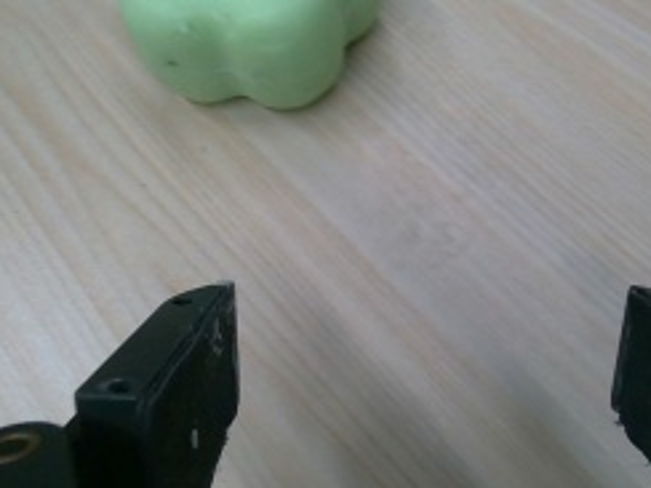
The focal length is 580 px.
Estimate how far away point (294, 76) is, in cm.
13.5
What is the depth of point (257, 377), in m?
0.134
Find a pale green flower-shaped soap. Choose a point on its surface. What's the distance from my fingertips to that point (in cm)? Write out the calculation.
Where the fingertips would meet: pixel (415, 310), depth ≈ 11.2 cm
Pale green flower-shaped soap: pixel (244, 22), depth ≈ 12.5 cm
Forward = object depth − fingertip depth = 12.5 − 11.2 = 1.3 cm
Right of the fingertips ≈ -3.6 cm
Down from the fingertips ≈ -6.2 cm
Total distance = √(forward² + right² + down²) = √(1.3² + (-3.6)² + (-6.2)²) = 7.3 cm
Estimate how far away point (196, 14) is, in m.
0.126
